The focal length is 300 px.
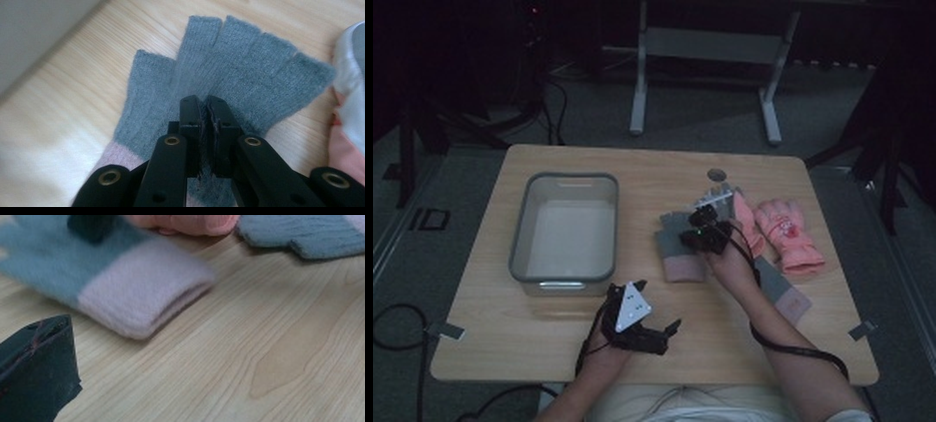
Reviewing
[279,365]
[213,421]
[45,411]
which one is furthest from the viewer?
[279,365]

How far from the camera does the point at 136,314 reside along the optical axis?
18.1 centimetres

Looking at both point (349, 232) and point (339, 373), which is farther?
point (349, 232)

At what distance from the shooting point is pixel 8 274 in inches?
8.14

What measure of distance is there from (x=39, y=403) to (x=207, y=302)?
0.153 m

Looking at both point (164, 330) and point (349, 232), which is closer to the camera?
point (164, 330)

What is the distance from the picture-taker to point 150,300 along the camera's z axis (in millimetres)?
187

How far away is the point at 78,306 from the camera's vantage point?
7.58 inches

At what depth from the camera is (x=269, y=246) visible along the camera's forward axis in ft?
0.857

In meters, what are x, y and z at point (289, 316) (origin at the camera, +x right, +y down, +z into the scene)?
(0.071, -0.001, 0.197)

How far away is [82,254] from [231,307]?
0.109 meters

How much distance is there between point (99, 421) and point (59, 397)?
0.073 meters

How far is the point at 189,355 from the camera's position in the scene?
0.573 ft

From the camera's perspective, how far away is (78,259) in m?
0.210

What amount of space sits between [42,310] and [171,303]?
9.2 centimetres

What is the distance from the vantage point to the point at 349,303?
202mm

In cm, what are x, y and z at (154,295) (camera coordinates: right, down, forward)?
(-1.7, -1.4, 18.9)

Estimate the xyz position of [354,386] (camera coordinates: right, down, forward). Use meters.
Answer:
(0.088, 0.035, 0.151)

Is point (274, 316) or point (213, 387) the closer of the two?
point (213, 387)

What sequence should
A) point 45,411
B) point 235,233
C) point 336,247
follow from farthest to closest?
point 235,233
point 336,247
point 45,411

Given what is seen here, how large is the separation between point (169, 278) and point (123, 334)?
0.047 meters

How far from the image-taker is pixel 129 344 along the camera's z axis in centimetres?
18.4

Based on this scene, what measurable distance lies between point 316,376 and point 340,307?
0.067 meters
